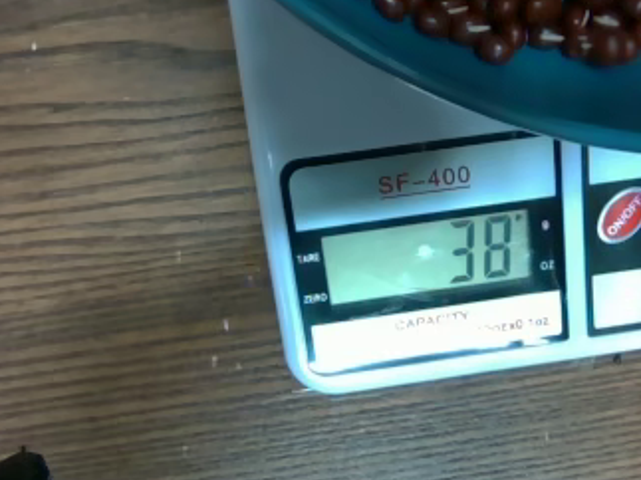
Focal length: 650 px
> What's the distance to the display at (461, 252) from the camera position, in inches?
The camera is 6.4 in from the display at (461, 252).
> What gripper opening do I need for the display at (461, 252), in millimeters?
Around 18 mm across.
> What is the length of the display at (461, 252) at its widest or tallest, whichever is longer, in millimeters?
52 mm, roughly.
